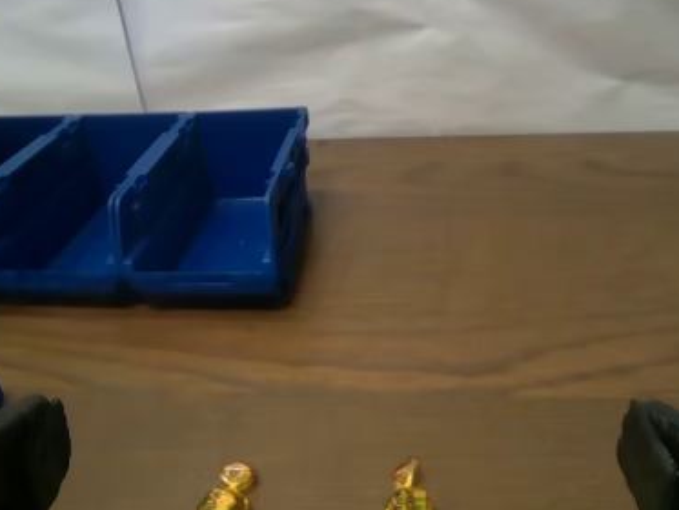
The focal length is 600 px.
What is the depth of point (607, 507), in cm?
25.5
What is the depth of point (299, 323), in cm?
37.1
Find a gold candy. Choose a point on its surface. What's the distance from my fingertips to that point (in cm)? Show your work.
Where the fingertips would meet: at (351, 402), depth ≈ 9.9 cm
Gold candy: at (226, 507), depth ≈ 25.6 cm
Ahead = object depth - fingertip depth = 25.6 - 9.9 = 15.7 cm
Right of the fingertips ≈ -5.3 cm
Down from the fingertips ≈ 9.4 cm
Total distance = sqrt(ahead^2 + right^2 + down^2) = sqrt(15.7^2 + (-5.3)^2 + 9.4^2) = 19.1 cm
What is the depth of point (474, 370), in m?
0.33
